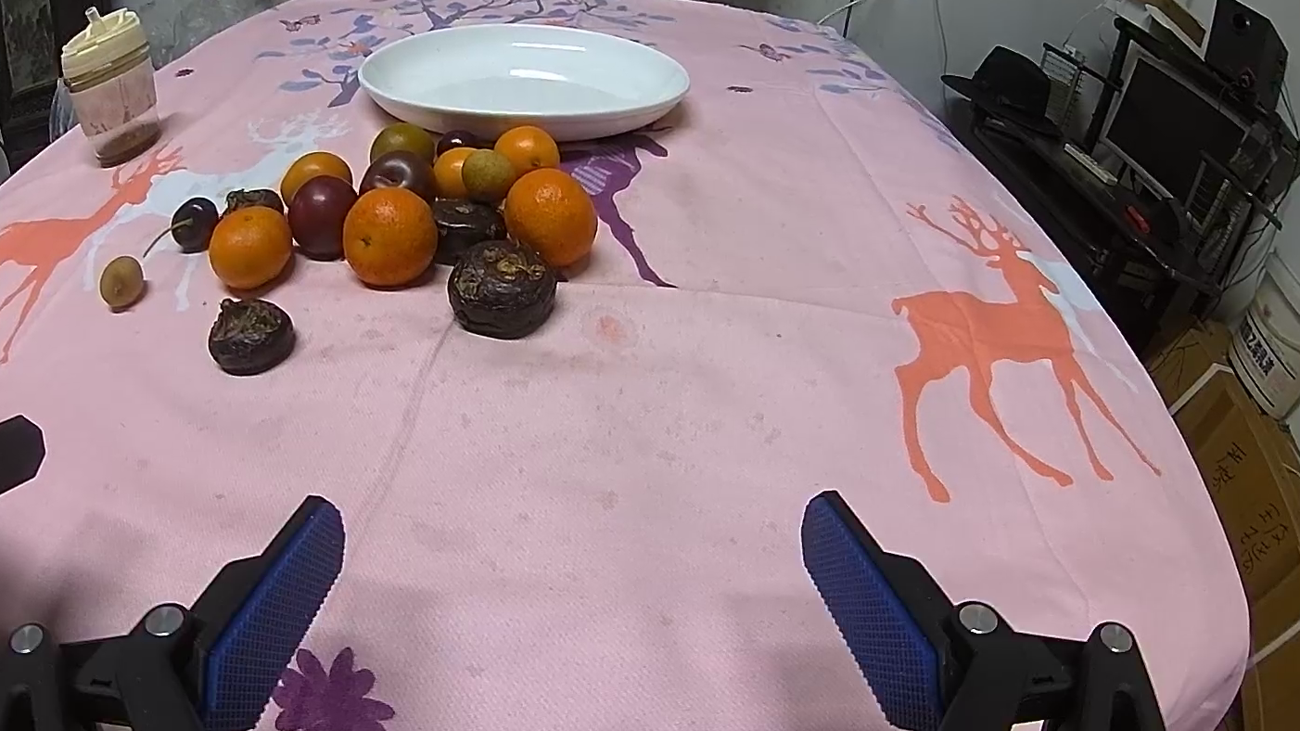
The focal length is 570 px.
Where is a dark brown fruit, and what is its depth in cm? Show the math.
Pixel: (503, 290)
Endpoints: (448, 279), (554, 300)
Apparent span = sqrt((554 - 448)^2 + (300 - 279)^2) = 108 px
Physical span ≈ 4.3 cm
Distance = focal length * physical span / apparent span = 570 * 4.3 / 108 = 22.7 cm
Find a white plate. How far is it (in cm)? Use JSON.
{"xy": [579, 85], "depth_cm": 44.4}
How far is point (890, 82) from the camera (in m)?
0.55
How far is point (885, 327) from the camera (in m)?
0.24
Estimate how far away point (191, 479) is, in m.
0.16
